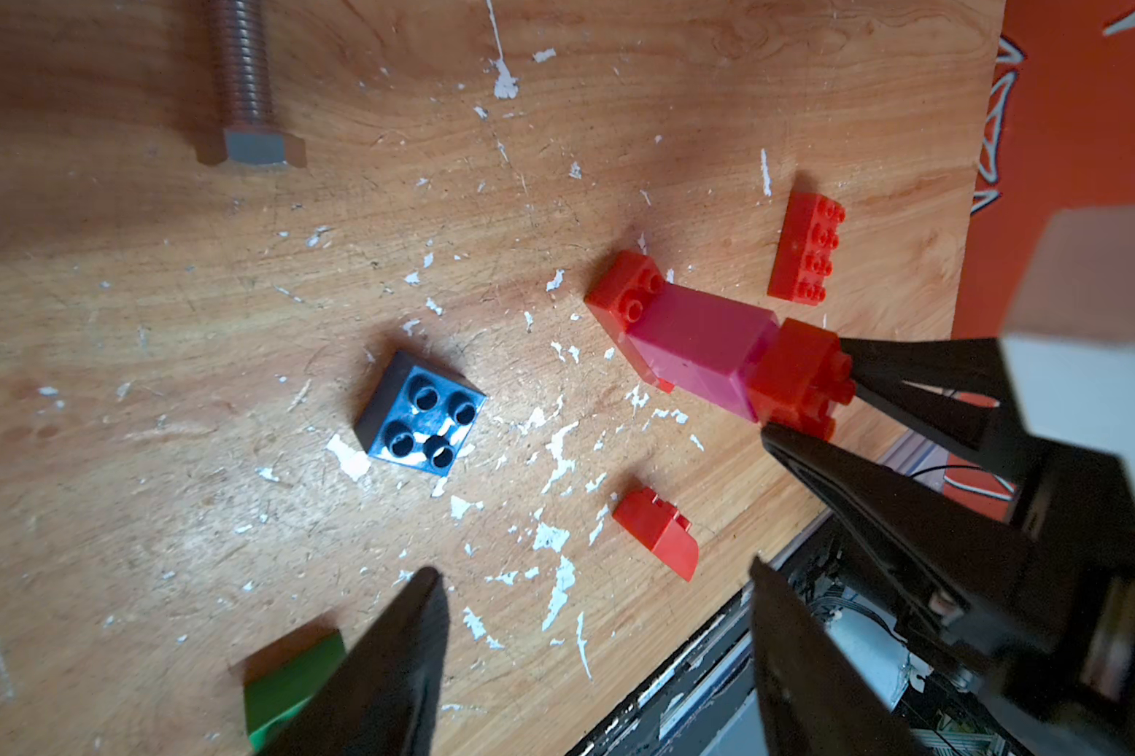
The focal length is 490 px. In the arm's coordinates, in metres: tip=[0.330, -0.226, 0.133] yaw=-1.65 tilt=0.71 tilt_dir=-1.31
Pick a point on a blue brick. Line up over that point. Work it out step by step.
Blue brick: pixel (414, 424)
Going straight down, the gripper lands at: (414, 415)
Offset right in the image: about 0.000 m
Offset up in the image: about -0.004 m
Image right, in the arm's axes = (cos(yaw), sin(yaw)) = (cos(-1.65), sin(-1.65)) = (-0.079, -0.997)
Image up, in the arm's axes = (-sin(yaw), cos(yaw)) = (0.997, -0.079)
Move = offset right * image right + offset up * image up = 0.000 * (-0.079, -0.997) + (-0.004) * (0.997, -0.079) = (-0.004, 0.000) m
Target = tip + move = (0.330, -0.226) + (-0.004, 0.000) = (0.326, -0.226) m
Length of the move = sqrt((-0.004)^2 + 0.000^2) = 0.004 m
Lined up to begin with (within 0.02 m)? 0.004 < 0.02, so yes
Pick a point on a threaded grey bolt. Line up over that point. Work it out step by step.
Threaded grey bolt: pixel (258, 145)
Going straight down, the gripper lands at: (414, 415)
Offset right in the image: about -0.033 m
Offset up in the image: about 0.081 m
Image right, in the arm's axes = (cos(yaw), sin(yaw)) = (cos(-1.65), sin(-1.65)) = (-0.079, -0.997)
Image up, in the arm's axes = (-sin(yaw), cos(yaw)) = (0.997, -0.079)
Move = offset right * image right + offset up * image up = -0.033 * (-0.079, -0.997) + 0.081 * (0.997, -0.079) = (0.083, 0.027) m
Target = tip + move = (0.330, -0.226) + (0.083, 0.027) = (0.413, -0.199) m
Length of the move = sqrt(0.083^2 + 0.027^2) = 0.087 m
Lined up to begin with (within 0.02 m)? 0.087 >= 0.02, so no
